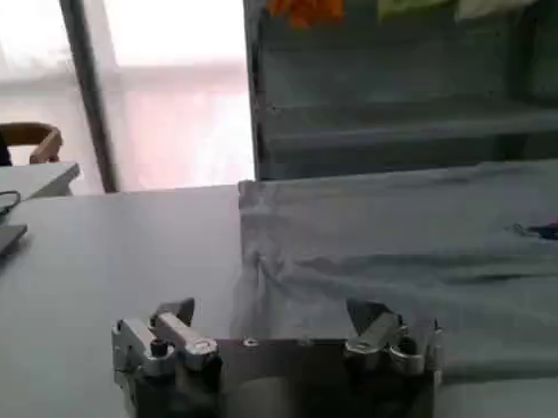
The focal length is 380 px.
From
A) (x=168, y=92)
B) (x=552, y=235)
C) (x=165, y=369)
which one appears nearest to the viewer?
(x=165, y=369)

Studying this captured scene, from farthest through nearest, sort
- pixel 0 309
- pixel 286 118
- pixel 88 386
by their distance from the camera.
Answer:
pixel 286 118 > pixel 0 309 > pixel 88 386

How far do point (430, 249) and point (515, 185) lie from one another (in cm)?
21.0

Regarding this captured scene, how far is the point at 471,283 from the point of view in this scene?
0.29m

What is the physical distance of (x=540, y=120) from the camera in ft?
3.63

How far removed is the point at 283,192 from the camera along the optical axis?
490 mm

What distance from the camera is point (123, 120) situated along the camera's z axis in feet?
5.19

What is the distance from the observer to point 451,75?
139.8 centimetres

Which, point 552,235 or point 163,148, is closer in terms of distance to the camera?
point 552,235

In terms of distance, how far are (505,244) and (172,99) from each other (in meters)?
1.45

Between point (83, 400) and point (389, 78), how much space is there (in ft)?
4.61

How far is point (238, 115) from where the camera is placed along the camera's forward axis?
5.167 feet

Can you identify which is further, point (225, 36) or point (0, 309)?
point (225, 36)

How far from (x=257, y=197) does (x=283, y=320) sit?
0.780 ft

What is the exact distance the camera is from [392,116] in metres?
1.20

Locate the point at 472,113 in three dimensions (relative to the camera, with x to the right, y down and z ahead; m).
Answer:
(0.586, -0.293, 1.192)

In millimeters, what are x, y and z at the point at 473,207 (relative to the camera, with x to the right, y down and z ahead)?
(209, -2, 422)

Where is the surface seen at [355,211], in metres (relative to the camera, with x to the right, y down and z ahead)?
(0.083, 0.003, 0.425)

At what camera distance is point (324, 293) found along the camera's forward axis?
28.8 centimetres

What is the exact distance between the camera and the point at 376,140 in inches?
42.01

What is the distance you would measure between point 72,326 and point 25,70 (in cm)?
168.5

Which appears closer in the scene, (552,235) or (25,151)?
(552,235)

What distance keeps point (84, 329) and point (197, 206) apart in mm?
226
